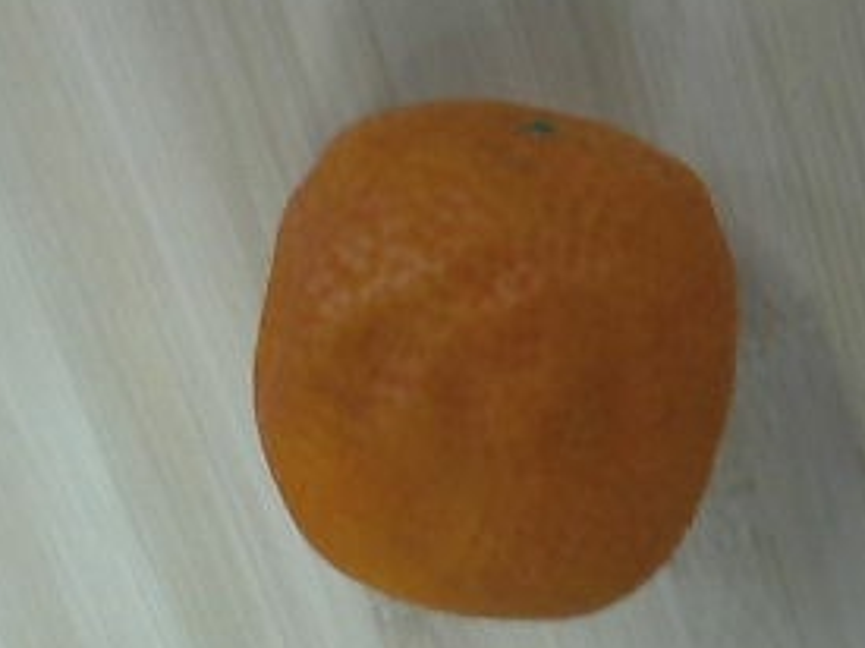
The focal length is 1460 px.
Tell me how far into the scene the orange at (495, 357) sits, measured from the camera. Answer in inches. 7in
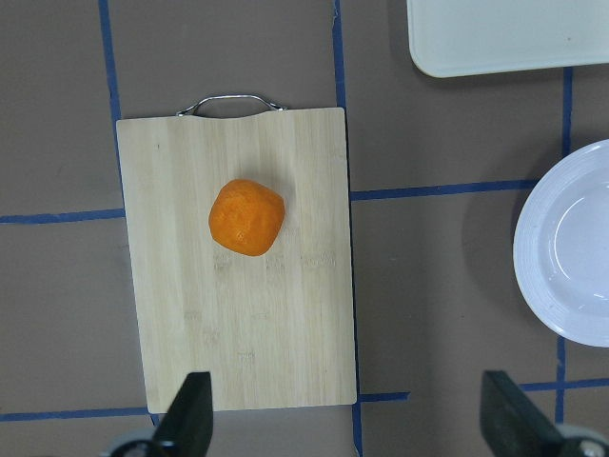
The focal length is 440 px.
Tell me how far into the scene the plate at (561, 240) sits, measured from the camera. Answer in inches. 19in
